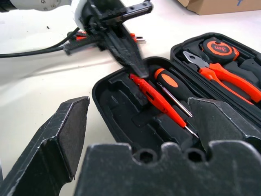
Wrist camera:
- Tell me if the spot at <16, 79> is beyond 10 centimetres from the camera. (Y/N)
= Y
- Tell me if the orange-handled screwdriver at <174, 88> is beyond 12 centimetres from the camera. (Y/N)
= Y
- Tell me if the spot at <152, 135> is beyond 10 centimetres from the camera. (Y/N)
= Y
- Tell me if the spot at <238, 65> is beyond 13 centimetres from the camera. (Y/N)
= Y
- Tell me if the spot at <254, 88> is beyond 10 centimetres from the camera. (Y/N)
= Y
